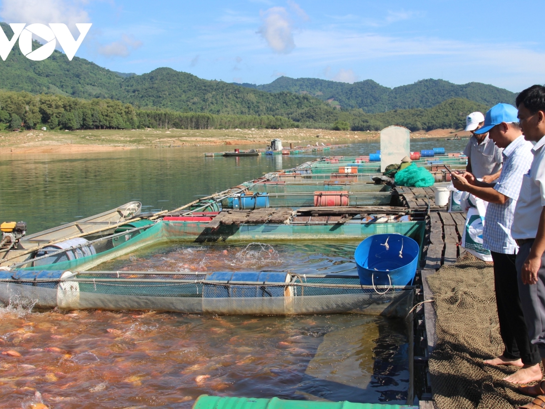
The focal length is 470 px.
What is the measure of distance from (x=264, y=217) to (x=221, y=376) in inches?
287

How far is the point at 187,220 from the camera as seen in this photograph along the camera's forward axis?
13916mm

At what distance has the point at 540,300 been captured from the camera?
115 inches

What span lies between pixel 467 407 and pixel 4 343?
22.0 feet

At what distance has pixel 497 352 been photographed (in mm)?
4094

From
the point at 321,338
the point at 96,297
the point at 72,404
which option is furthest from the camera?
the point at 96,297

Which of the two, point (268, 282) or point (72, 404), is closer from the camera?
point (72, 404)

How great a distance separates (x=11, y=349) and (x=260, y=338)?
360 centimetres

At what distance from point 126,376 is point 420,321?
3660 millimetres

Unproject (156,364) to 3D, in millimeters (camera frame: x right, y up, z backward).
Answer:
(-1525, -2110, -6211)

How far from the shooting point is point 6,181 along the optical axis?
1199 inches

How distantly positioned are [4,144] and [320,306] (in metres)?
74.4

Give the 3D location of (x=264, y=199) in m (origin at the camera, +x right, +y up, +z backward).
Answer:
(-0.28, 0.16, -16.07)

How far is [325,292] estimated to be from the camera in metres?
7.24

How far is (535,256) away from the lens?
280 centimetres

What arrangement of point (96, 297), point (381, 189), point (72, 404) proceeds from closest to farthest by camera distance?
point (72, 404)
point (96, 297)
point (381, 189)

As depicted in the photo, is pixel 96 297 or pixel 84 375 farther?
pixel 96 297

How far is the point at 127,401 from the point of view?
17.6 feet

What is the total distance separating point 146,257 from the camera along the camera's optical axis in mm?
12251

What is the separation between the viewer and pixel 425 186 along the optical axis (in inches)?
627

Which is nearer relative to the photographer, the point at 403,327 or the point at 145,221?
the point at 403,327

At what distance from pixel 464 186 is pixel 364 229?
8.37m

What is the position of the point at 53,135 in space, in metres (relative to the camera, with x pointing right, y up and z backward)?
(-36.65, 11.59, -79.88)
